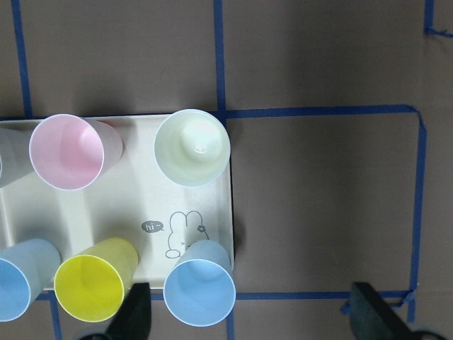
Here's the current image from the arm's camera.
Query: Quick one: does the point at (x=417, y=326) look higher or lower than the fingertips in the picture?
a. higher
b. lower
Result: b
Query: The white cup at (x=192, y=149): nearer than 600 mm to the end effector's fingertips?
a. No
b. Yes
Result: b
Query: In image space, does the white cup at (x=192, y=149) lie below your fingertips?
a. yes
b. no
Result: b
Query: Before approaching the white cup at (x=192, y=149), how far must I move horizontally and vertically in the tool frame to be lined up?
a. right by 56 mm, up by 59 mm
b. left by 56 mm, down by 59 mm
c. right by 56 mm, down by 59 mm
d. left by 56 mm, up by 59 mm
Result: d
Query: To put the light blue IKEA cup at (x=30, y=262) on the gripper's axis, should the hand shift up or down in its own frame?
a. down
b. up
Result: a
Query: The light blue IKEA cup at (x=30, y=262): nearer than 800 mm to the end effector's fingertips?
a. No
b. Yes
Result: b
